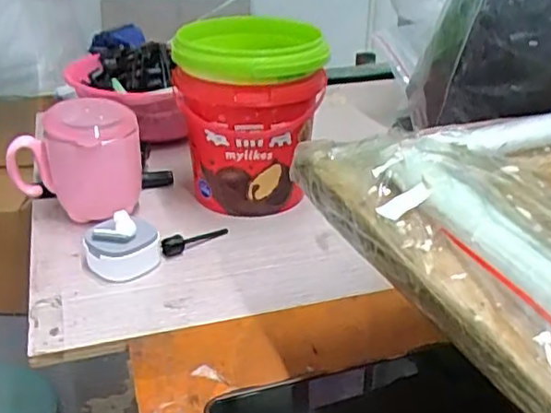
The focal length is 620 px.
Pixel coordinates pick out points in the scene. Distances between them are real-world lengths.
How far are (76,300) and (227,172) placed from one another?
16.7 cm

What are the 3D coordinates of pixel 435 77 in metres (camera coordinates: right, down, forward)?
(0.123, -0.099, 0.484)

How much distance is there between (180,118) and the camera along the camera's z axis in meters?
0.680

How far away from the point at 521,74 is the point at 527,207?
7.14 inches

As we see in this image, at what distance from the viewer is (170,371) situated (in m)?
0.390

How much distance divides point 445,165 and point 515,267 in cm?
8.4

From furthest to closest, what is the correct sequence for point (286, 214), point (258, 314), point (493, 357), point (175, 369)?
point (286, 214), point (258, 314), point (175, 369), point (493, 357)

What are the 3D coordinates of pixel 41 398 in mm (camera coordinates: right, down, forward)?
(-487, 401, 1290)

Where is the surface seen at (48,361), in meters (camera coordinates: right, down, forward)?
(-0.151, 0.103, 0.411)

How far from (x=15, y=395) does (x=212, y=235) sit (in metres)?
0.964

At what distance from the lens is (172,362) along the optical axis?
397mm

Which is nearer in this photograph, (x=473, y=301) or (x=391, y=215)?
(x=473, y=301)

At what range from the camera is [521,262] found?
234 millimetres

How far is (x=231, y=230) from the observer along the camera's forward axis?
21.39 inches

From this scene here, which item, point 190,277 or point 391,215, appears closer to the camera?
point 391,215

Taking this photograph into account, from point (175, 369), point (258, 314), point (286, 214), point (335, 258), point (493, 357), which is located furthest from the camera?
point (286, 214)

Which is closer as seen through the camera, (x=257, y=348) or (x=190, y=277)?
(x=257, y=348)

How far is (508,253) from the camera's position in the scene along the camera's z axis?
239 millimetres

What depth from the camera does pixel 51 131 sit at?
1.670 feet

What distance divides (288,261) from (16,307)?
48.54 inches

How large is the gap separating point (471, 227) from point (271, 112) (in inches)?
11.08

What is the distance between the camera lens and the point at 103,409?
4.293 feet

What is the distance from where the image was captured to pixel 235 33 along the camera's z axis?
58.2 cm
